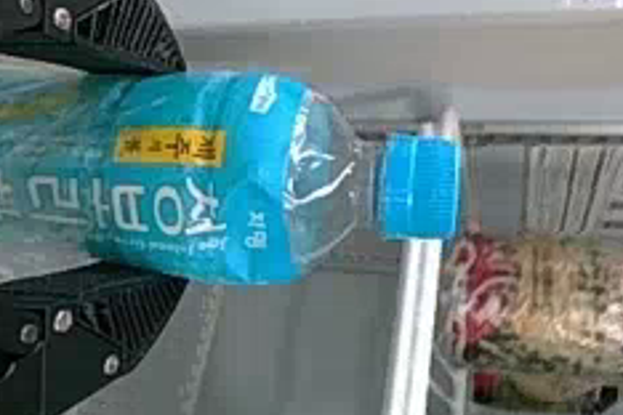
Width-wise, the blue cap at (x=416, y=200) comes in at 0.9 in.
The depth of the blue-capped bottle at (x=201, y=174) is 5.7 in.
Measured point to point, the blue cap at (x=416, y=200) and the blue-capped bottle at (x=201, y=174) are 2.4 in apart.
